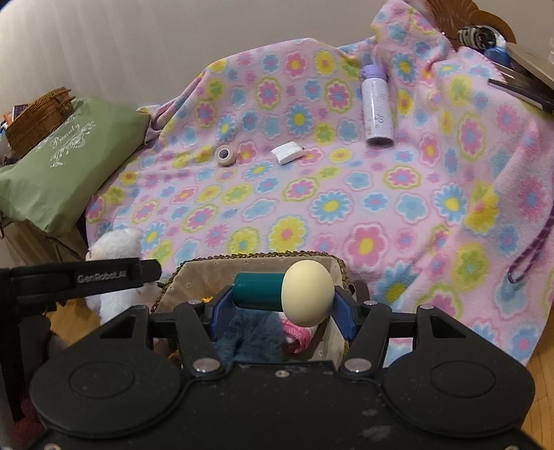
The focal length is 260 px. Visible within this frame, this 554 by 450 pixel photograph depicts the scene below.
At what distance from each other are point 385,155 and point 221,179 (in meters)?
0.36

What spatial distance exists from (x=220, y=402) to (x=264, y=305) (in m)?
0.08

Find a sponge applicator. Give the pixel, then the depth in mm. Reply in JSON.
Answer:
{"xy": [285, 293], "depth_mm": 122}

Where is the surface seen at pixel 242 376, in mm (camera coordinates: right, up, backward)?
(-10, -35, -53)

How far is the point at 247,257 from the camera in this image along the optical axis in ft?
1.14

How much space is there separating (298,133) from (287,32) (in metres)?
0.27

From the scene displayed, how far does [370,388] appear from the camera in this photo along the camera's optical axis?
48 mm

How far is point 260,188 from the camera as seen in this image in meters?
0.50

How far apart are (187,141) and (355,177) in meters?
0.47

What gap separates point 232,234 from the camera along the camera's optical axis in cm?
38.8

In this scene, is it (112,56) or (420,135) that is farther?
(112,56)

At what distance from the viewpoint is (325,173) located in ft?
1.57

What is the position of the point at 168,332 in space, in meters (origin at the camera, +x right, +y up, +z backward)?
(-0.043, -0.038, -0.084)

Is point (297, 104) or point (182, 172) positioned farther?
point (182, 172)

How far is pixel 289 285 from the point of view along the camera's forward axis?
0.402ft

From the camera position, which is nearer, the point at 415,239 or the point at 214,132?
the point at 415,239

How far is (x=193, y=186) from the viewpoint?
1.877 feet

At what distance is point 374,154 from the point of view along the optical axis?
493 mm
